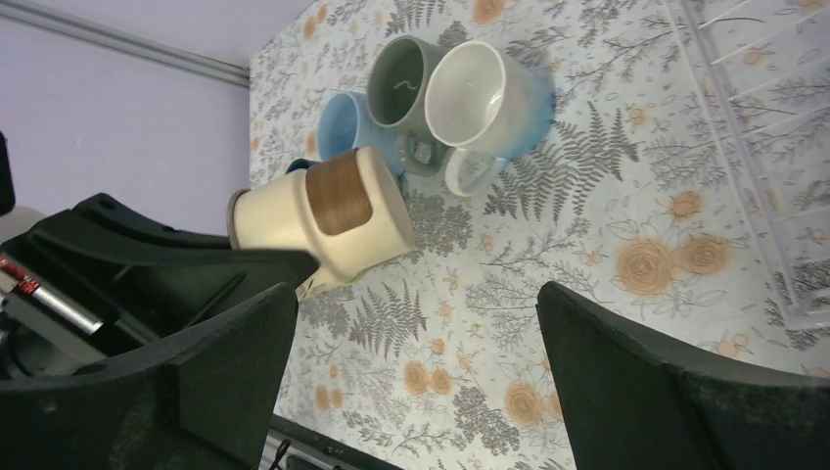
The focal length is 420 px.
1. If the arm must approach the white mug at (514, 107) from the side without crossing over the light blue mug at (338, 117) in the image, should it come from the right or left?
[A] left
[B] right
[B]
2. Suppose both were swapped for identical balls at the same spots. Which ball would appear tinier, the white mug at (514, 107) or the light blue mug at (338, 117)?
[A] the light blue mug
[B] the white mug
[A]
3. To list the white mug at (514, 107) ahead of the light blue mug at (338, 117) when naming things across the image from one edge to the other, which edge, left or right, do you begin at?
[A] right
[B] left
[A]
